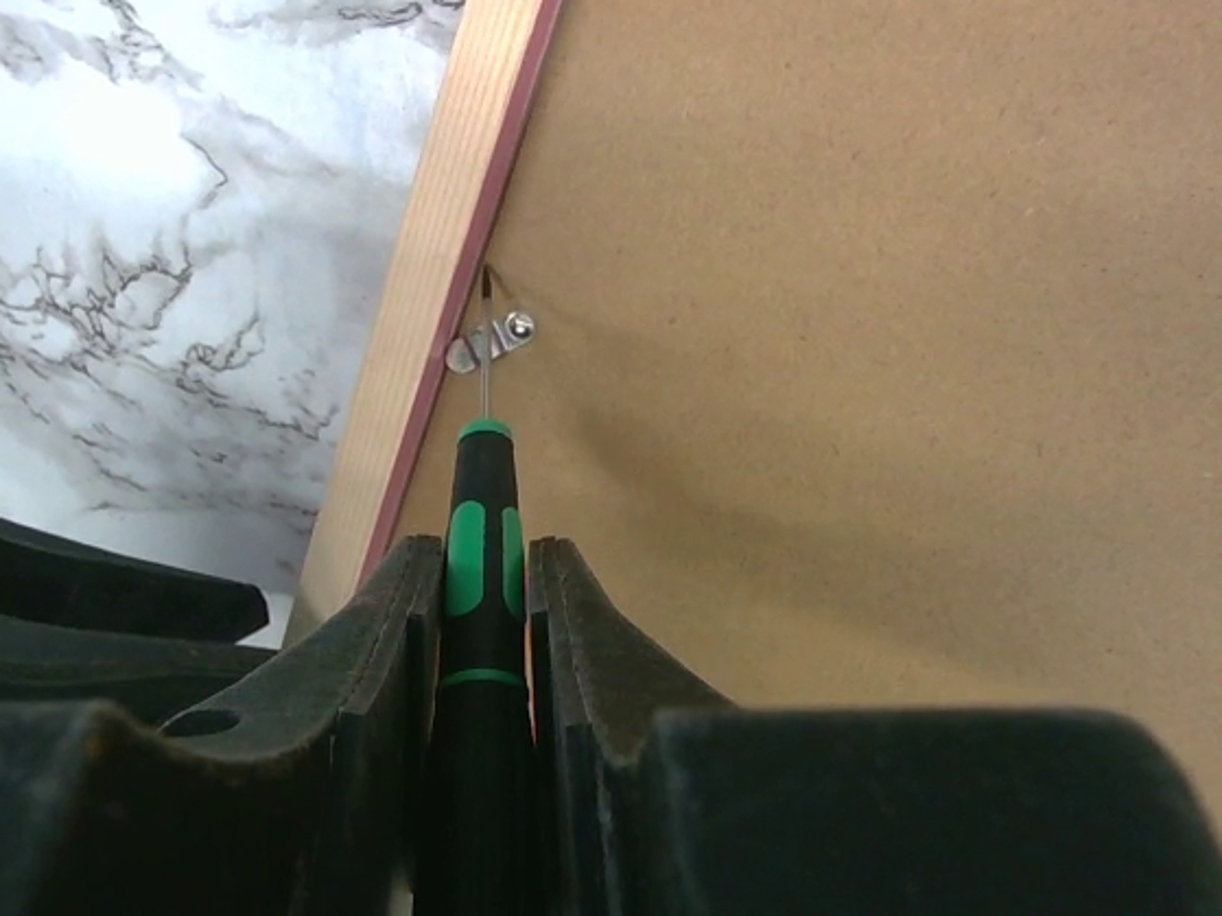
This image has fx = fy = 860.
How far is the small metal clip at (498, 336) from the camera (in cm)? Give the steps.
Real span: about 2.2 cm
Edges: (445, 363), (531, 320)
Span in pixels = sqrt((531 - 445)^2 + (363 - 320)^2) = 96 px
Distance from the camera = focal length * real span / span in pixels = 860 * 2.2 / 96 = 19.7 cm
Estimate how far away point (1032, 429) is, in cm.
15.8
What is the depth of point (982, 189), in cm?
15.2
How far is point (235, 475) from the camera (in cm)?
24.1
